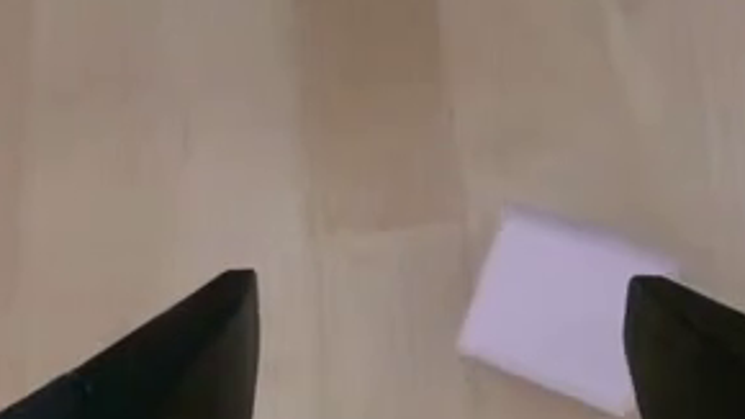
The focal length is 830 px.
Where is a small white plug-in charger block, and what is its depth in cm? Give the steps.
Location: (556, 309)
Edges: (541, 387), (591, 227)
Apparent size = √((591 - 541)² + (387 - 227)²) = 168 px
Actual size ≈ 4.1 cm
Depth = focal length × actual size / apparent size = 830 × 4.1 / 168 = 20.3 cm
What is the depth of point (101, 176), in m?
0.267
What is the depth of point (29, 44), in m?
0.287
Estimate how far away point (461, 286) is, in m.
0.232
